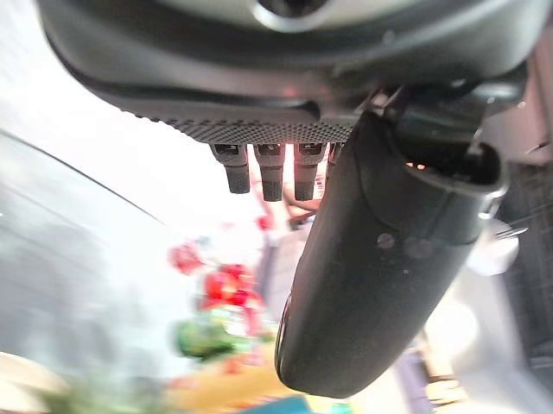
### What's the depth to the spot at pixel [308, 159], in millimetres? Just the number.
140

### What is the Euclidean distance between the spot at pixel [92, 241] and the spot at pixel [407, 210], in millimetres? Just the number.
466

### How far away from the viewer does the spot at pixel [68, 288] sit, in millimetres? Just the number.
335

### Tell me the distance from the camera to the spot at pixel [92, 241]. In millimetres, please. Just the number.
391

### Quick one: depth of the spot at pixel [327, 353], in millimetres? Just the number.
79

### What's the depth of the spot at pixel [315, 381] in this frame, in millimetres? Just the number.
88

